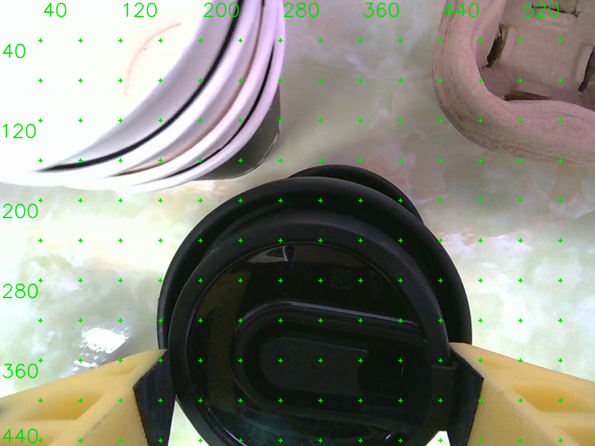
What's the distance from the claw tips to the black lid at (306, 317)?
1.6 cm
